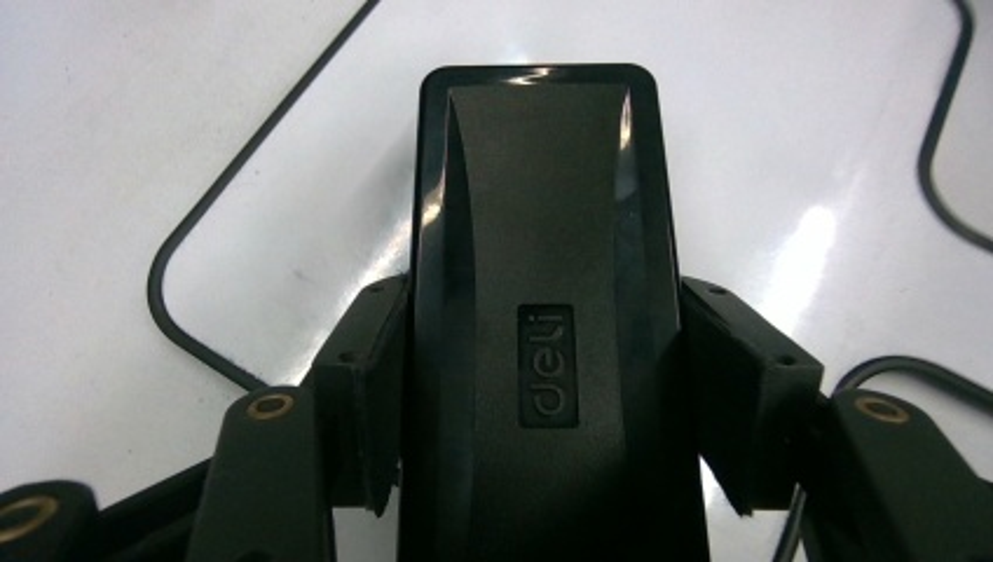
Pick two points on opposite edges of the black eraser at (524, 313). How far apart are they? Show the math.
Real size ≈ 4.2 cm
Opposite edges: (413, 313), (678, 313)
Apparent size = 678 − 413 = 265 px
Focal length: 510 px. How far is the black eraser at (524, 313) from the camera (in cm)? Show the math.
Depth = focal length × real size / apparent size = 510 × 4.2 / 265 = 8.1 cm
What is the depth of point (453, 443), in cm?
7.3
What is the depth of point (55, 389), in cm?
12.2
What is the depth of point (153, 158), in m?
0.142
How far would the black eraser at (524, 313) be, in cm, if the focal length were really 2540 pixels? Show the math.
Depth = focal length × real size / apparent size = 2540 × 4.2 / 265 = 40.3 cm
